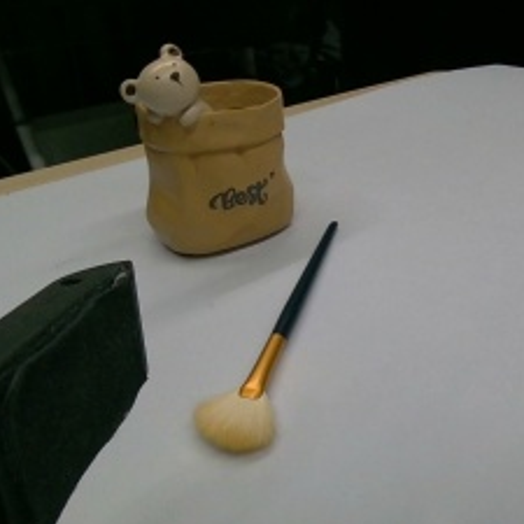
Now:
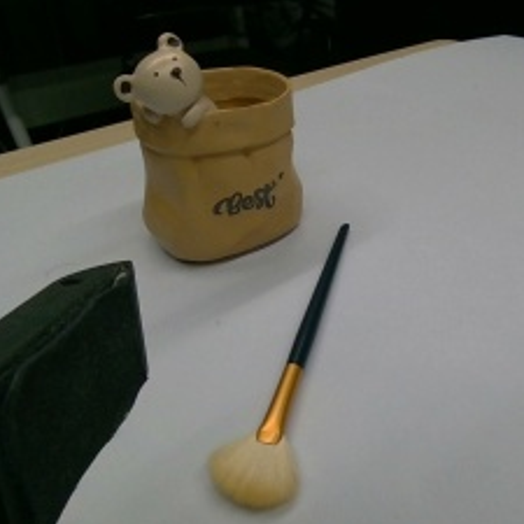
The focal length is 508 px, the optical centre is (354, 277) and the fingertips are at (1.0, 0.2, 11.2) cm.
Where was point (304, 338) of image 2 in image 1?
[288, 314]
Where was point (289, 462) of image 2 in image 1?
[268, 415]
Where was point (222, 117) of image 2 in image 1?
[217, 118]
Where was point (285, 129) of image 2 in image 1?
[275, 131]
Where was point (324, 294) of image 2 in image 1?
[310, 279]
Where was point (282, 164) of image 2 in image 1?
[273, 164]
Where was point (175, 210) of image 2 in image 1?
[174, 204]
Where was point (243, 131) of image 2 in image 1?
[236, 131]
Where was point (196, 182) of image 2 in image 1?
[194, 178]
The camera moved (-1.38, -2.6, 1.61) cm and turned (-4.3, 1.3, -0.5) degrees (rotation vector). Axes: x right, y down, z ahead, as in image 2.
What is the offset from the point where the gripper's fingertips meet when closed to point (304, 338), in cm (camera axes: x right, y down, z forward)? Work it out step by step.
Match in image 1: (288, 314)
Lens distortion: small
Without the rotation = (288, 314) rotated by (4.3, -1.3, 0.5) degrees = (276, 275)
Parallax in y = 275 - 338 = -63 px
Pixels from centre = 275 - 277 = -2 px
Depth = (focal length · move down - pixels from centre · move ahead) / parallax = (508 · (-2.6) - (-2) · 1.61) / (-63) = (-1320.8 - (-3.22)) / (-63) = -1317.58 / (-63) = 20.9 cm
Right of the camera = (x - centre x) · depth / focal length = (304 - 354) · 20.9 / 508 = -2.1 cm
Down from the camera = (y - centre y) · depth / focal length = (338 - 277) · 20.9 / 508 = 2.5 cm
Offset = (right, down, depth) - fingertips = (-2.1, 2.5, 20.9) - (1.0, 0.2, 11.2) = (-3.1, 2.3, 9.7) cm
Between the fingers? no
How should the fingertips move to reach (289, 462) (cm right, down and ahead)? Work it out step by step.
Match in image 1: (268, 415)
Lens distortion: small
Without the rotation = (268, 415) rotated by (4.3, -1.3, 0.5) degrees = (257, 374)
Parallax in y = 374 - 462 = -88 px
Pixels from centre = 374 - 277 = 97 px
Depth = (focal length · move down - pixels from centre · move ahead) / parallax = (508 · (-2.6) - 97 · 1.61) / (-88) = (-1320.8 - 156.17) / (-88) = -1476.97 / (-88) = 16.8 cm
Right of the camera = (x - centre x) · depth / focal length = (289 - 354) · 16.8 / 508 = -2.1 cm
Down from the camera = (y - centre y) · depth / focal length = (462 - 277) · 16.8 / 508 = 6.1 cm
Offset = (right, down, depth) - fingertips = (-2.1, 6.1, 16.8) - (1.0, 0.2, 11.2) = (-3.1, 5.9, 5.6) cm
Between the fingers? no
